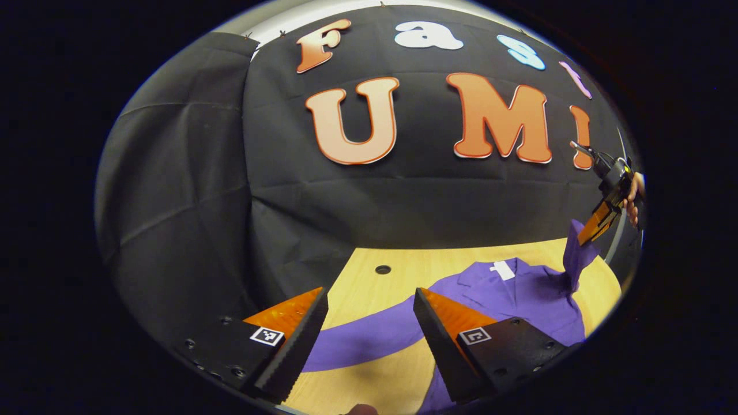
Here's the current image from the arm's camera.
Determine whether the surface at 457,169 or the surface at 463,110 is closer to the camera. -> The surface at 463,110
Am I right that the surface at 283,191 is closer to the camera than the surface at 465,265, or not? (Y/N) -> N
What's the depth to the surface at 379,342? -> 32.0 cm
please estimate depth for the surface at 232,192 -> 57.4 cm
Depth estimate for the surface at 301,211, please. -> 71.0 cm
